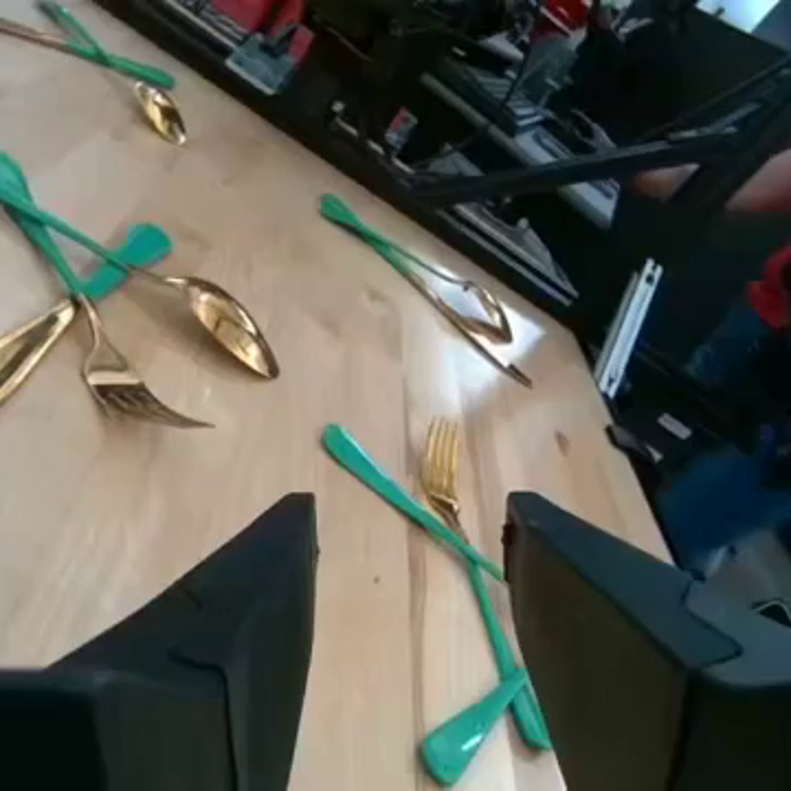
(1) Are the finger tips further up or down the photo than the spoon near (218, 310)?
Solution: Down.
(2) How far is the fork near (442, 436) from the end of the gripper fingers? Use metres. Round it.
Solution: 0.31 m.
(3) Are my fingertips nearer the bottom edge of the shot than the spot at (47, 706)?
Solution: No.
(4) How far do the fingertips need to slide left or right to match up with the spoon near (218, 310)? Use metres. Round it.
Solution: Left 0.07 m.
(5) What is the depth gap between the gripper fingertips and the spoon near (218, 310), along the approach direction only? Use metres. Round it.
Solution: 0.24 m.
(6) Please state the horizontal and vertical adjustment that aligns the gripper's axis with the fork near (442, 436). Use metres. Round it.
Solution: Right 0.05 m, down 0.11 m.
